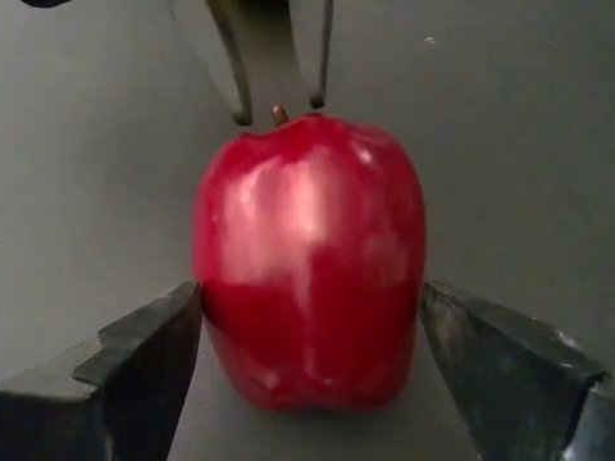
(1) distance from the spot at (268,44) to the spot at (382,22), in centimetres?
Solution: ~6.9 centimetres
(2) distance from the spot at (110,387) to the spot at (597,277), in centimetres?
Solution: ~17.5 centimetres
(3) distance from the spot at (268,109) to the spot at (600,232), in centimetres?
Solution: ~15.3 centimetres
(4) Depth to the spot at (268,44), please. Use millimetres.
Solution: ~231 millimetres
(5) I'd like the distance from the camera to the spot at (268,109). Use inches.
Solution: ~8.1 inches
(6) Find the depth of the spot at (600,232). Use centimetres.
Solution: ~17.6 centimetres
